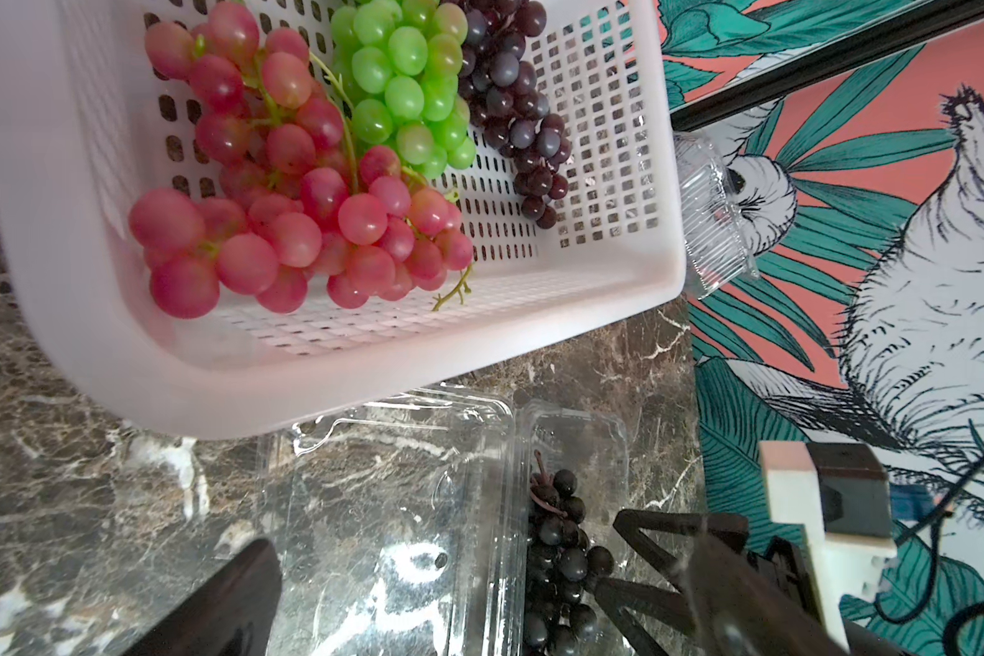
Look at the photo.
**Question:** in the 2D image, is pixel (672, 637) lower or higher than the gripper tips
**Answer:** In the 2D image, pixel (672, 637) appears lower than the gripper tips.

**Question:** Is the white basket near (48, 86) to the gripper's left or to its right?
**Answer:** Hmm, left.

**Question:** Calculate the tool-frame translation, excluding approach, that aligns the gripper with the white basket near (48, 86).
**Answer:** Move 79mm left and 90mm up.

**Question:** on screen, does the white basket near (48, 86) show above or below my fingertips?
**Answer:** In the photo, the white basket near (48, 86) is above the fingertips.

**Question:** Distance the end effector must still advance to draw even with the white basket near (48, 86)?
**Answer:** About 25mm.

